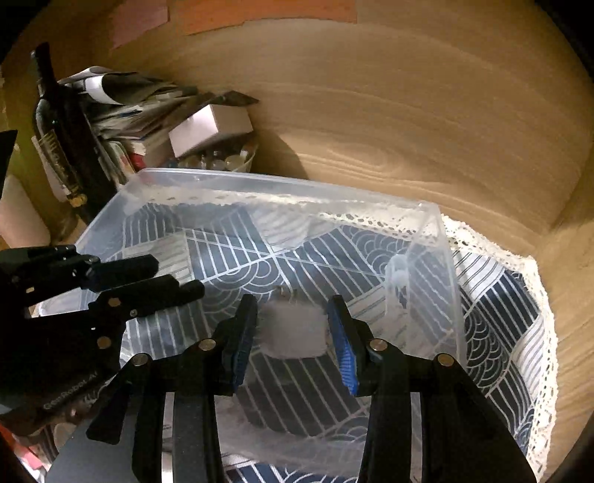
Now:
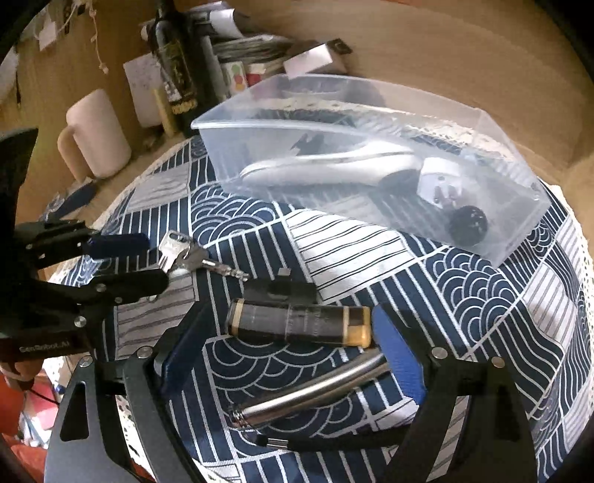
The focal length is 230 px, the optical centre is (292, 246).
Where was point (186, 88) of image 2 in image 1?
[72, 183]
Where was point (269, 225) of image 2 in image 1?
hidden
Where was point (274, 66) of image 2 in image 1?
[157, 142]
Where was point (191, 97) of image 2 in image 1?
[78, 192]
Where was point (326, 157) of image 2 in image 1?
hidden
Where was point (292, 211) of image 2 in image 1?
hidden
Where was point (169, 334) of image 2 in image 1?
on the gripper
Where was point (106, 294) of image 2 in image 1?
on the gripper
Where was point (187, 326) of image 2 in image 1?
on the gripper
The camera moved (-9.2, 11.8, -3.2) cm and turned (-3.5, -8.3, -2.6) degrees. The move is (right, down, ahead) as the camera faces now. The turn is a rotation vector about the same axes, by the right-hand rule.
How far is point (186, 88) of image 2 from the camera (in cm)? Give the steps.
Same point in image 1: (72, 183)
Lens distortion: too large to triangulate
Depth by eye ≈ 23.7 cm
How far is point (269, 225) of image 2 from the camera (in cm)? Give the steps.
Same point in image 1: hidden, so can't triangulate
Depth by eye ≈ 17.1 cm
